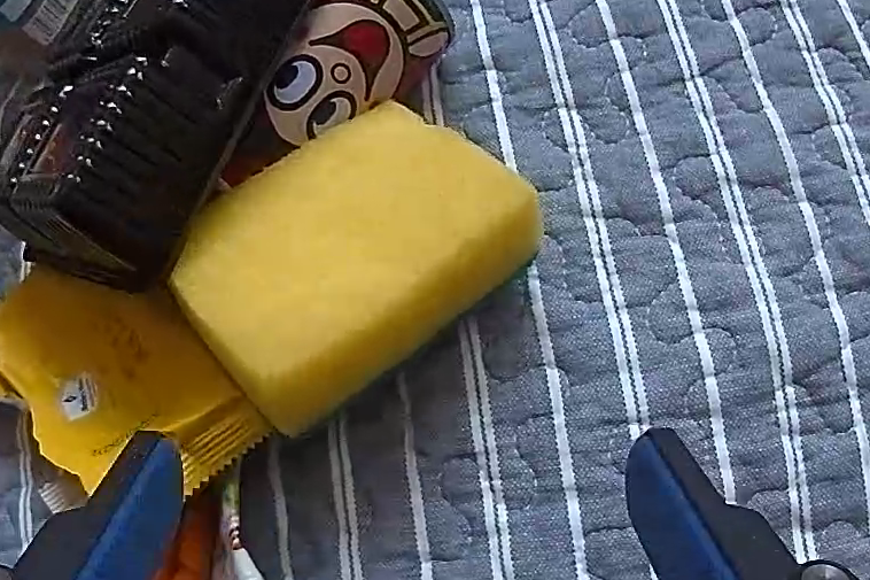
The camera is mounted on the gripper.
1. Suppose the yellow sponge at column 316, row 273 is pushed on its left side, camera view. Does it slide toward the yellow wrapper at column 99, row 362?
no
2. If the gripper ignored the item closer to the image's top edge, which of the yellow wrapper or the yellow sponge would it pick?
the yellow wrapper
3. For a person facing the camera, which one is on their right, the yellow sponge or the yellow wrapper?
the yellow wrapper
